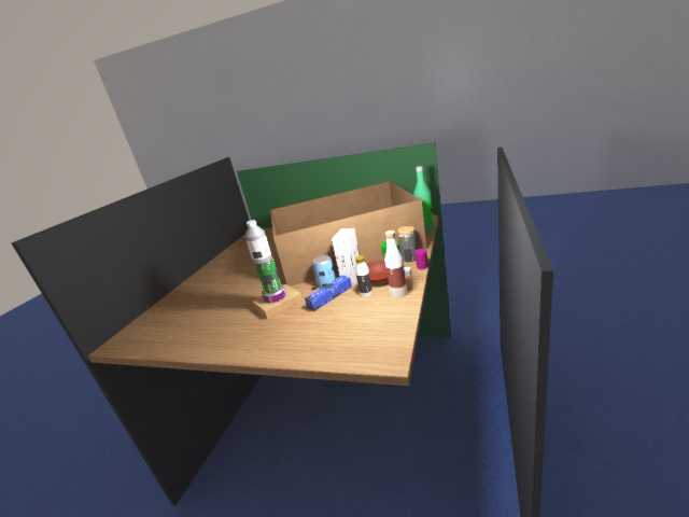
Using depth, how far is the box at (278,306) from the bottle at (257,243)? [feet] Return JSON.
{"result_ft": 0.8}
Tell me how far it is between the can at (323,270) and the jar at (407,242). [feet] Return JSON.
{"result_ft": 1.1}
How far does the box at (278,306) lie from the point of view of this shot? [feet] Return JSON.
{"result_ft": 4.3}
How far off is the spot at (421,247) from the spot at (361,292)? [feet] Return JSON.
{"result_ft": 1.3}
